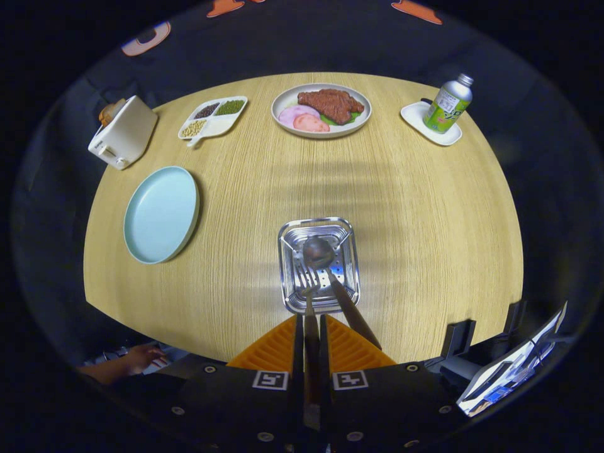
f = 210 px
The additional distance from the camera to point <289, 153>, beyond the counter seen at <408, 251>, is 0.07 metres.
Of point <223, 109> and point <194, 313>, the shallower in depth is point <194, 313>.
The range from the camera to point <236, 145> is 0.37 metres.
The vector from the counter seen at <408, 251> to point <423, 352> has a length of 0.20 metres.
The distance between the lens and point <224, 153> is 0.36 metres.
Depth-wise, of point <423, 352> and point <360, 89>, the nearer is point <423, 352>.
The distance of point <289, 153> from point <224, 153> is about 0.13 metres.
